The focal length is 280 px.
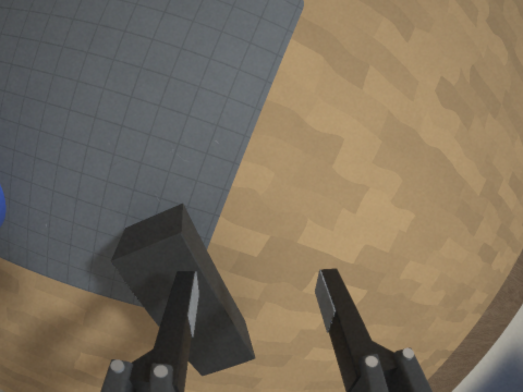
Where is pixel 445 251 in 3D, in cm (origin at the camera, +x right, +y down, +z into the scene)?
(19.8, 5.8, 25.5)

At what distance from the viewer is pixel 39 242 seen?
155 mm

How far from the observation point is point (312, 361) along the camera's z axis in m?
0.260

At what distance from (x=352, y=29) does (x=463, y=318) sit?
42.5cm

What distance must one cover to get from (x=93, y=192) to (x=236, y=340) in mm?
131

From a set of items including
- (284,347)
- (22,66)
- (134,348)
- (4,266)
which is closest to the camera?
(22,66)

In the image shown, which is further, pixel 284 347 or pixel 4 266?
pixel 284 347

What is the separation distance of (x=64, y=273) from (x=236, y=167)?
14.8 cm

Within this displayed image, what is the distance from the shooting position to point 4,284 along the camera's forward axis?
0.156 metres

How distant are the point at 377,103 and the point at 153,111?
14.8 cm

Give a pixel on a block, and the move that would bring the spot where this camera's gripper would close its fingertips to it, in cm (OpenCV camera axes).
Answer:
(153,279), offset (-5.6, 0.3, 0.9)

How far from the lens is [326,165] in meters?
0.187

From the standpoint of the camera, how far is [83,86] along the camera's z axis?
0.437 ft

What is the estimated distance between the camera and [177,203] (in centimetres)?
17.1

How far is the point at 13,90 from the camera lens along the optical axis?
0.119 meters

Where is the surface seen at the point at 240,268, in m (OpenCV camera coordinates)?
(-0.015, 0.052, 0.198)

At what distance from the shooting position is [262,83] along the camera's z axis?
6.27 inches

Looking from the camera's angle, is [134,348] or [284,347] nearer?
[134,348]
